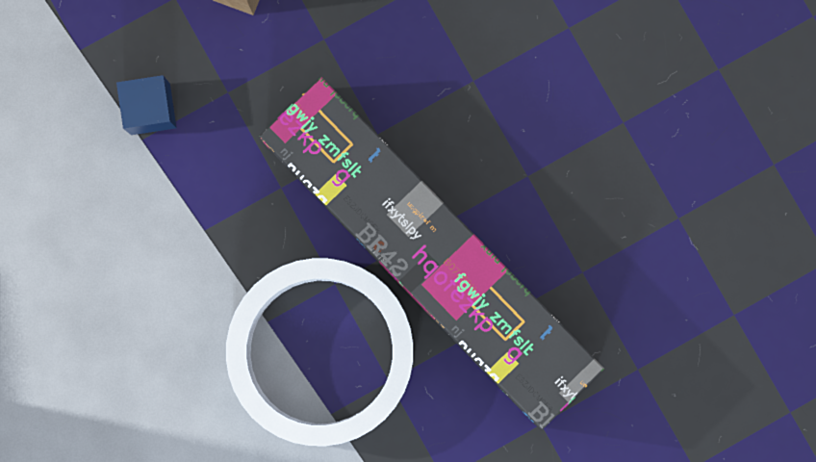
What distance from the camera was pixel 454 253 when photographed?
2.654ft

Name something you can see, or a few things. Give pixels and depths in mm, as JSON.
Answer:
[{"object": "cube", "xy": [146, 105], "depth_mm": 828}]

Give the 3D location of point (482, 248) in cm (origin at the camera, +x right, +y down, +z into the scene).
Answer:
(3.8, 0.9, 80.9)

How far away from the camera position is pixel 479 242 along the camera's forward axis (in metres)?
0.809

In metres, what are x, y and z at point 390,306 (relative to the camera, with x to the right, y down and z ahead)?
(-0.009, 0.039, 0.820)

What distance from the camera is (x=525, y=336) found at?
806 mm

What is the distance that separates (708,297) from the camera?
2.774 feet

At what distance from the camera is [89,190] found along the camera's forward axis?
84.9cm

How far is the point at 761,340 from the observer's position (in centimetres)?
84.4

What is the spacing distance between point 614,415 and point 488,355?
0.085 m

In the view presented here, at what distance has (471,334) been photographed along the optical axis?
806 mm

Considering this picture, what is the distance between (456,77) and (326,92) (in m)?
0.080

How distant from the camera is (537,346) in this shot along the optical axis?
0.805 metres

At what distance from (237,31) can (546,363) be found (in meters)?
0.245

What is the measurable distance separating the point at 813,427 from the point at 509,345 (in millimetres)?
174
